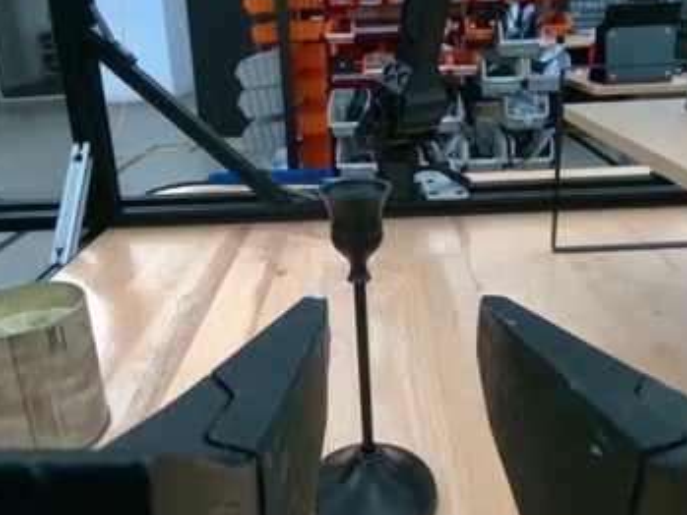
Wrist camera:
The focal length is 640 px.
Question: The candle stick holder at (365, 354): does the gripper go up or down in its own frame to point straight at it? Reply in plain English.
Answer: Shift down.

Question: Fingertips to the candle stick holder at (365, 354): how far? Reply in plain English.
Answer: Looks like 19.6 centimetres.

